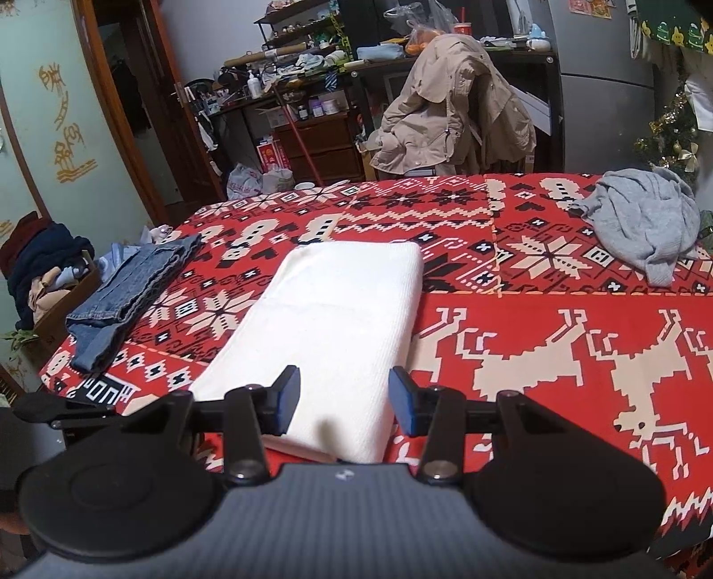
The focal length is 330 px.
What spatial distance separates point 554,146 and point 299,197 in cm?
130.1

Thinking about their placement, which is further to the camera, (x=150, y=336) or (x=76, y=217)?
(x=76, y=217)

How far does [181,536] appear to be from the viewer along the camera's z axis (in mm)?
36

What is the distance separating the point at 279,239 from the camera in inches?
19.28

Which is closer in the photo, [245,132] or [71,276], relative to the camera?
[71,276]

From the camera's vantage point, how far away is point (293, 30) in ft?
5.096

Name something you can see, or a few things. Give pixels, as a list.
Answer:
- crumpled grey garment [642, 223]

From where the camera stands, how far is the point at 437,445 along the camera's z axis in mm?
62

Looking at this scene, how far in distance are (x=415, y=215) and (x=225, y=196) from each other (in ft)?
6.868

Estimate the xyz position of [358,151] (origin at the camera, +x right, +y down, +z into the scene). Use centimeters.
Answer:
(8.6, -79.6, 174.7)

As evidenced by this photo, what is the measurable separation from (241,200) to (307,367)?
576 mm

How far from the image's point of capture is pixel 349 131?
1684mm

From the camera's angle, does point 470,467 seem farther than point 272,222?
No

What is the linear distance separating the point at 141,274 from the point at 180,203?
110.30 inches

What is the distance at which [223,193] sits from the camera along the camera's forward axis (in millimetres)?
2214

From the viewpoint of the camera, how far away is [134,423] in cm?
6.3

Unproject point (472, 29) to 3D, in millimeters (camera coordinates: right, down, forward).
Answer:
(637, -1296, 1149)

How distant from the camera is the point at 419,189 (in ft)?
1.713
